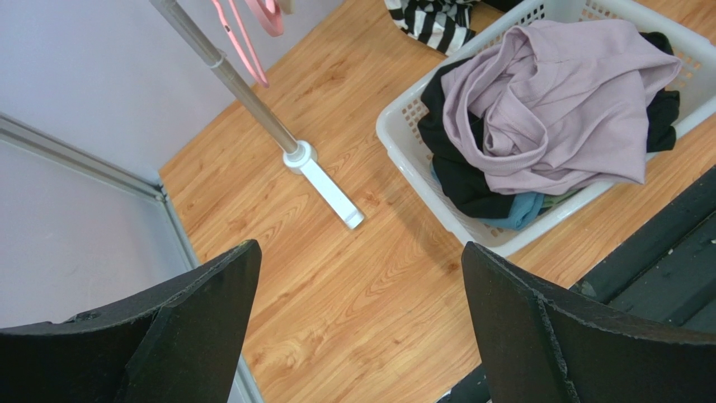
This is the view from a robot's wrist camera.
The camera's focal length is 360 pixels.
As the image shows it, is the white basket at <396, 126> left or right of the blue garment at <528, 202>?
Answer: left
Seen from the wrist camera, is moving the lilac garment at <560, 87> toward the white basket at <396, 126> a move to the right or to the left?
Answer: left
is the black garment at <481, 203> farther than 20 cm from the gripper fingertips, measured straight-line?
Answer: yes
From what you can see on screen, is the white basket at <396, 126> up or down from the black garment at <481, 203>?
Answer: up
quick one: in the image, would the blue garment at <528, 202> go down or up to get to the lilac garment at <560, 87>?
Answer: up
